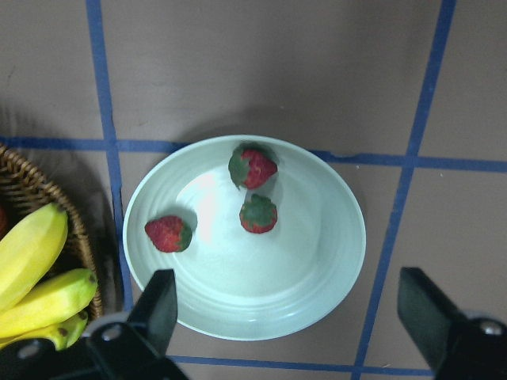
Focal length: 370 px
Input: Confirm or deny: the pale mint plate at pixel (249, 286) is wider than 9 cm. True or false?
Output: true
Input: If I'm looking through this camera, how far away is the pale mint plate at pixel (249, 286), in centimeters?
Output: 34.1 cm
